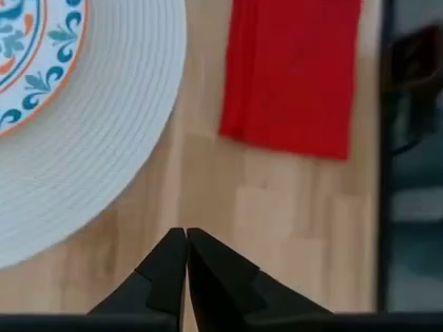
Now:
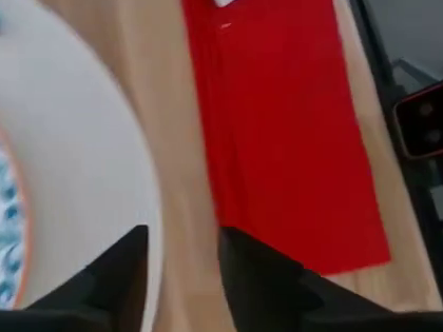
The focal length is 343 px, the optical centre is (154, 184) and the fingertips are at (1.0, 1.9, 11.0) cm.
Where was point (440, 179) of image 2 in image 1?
[406, 111]
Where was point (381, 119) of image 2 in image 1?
[376, 63]
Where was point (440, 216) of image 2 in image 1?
[396, 145]
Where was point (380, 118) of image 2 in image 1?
[375, 62]
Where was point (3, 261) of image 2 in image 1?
[58, 52]
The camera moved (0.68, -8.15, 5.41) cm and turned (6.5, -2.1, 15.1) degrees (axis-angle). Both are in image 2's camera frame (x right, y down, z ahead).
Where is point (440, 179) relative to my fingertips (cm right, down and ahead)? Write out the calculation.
In image 1: (406, 111)
Lens distortion: small
With the camera's turn undone = (406, 111) rotated by (-6.5, 2.1, -15.1) degrees = (395, 85)
Shift in y = 85 - 179 = -94 px
Pixels from centre = 85 - 184 = -99 px
Depth = (focal length * move down - pixels from centre * move ahead) / shift = (343 * (-8.15) - (-99) * 5.41) / (-94) = (-2795.45 - (-535.59)) / (-94) = -2259.86 / (-94) = 24.0 cm
Right of the camera ≈ 20.3 cm
Down from the camera ≈ -0.3 cm
From the fingertips = (right, down, depth) - fingertips = (20.3, -0.3, 24.0) - (1.0, 1.9, 11.0) = (19.3, -2.2, 13.0) cm
If I closed now, would that point be between the fingertips? no
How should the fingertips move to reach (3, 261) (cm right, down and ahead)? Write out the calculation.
In image 1: (58, 52)
Lens distortion: small
With the camera's turn undone = (58, 52) rotated by (-6.5, 2.1, -15.1) degrees = (49, 122)
Shift in y = 122 - 261 = -139 px
Pixels from centre = 122 - 184 = -62 px
Depth = (focal length * move down - pixels from centre * move ahead) / shift = (343 * (-8.15) - (-62) * 5.41) / (-139) = (-2795.45 - (-335.42)) / (-139) = -2460.03 / (-139) = 17.7 cm
Right of the camera = (x - centre x) * depth / focal length = (3 - 154) * 17.7 / 343 = -7.8 cm
Down from the camera = (y - centre y) * depth / focal length = (261 - 184) * 17.7 / 343 = 4.0 cm
From the fingertips = (right, down, depth) - fingertips = (-7.8, 4.0, 17.7) - (1.0, 1.9, 11.0) = (-8.8, 2.1, 6.7) cm
If I closed now, would that point be between the fingertips? no
